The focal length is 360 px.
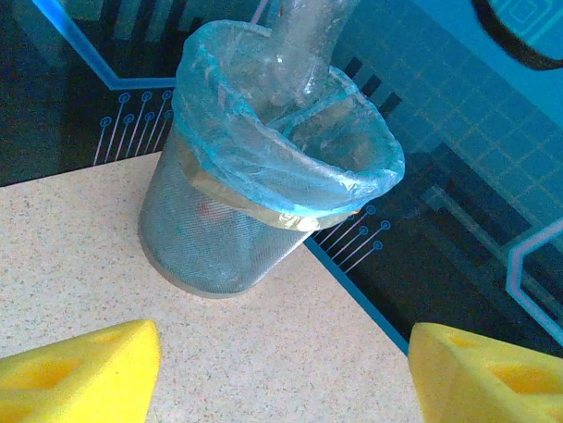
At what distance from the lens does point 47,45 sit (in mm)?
355

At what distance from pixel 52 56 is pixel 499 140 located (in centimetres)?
56.4

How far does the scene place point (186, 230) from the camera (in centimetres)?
42.5

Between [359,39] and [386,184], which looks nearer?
[386,184]

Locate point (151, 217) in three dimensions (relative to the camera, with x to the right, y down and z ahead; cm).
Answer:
(-17.0, 0.8, 46.7)

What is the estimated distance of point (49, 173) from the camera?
0.487 metres

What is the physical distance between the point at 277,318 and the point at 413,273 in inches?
10.21

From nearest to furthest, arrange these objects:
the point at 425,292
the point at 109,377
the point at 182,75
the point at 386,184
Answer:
the point at 109,377, the point at 182,75, the point at 386,184, the point at 425,292

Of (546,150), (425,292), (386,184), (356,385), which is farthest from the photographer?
(425,292)

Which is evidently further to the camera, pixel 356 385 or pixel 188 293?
pixel 356 385

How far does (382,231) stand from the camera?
0.642 meters

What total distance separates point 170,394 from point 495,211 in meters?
0.504

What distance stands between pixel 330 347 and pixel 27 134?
0.504 metres

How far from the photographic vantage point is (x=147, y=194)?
1.571 feet

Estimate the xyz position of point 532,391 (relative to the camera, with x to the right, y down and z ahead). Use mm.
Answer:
(48, 34, 69)

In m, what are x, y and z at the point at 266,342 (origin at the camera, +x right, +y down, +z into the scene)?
(-0.021, 0.184, 0.509)

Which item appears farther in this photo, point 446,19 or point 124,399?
point 446,19

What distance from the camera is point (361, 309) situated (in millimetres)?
659

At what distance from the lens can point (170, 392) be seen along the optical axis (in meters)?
0.400

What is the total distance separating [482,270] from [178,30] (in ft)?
1.861

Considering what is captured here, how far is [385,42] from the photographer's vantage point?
1.786 ft

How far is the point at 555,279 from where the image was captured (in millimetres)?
515

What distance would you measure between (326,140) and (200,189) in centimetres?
20.9
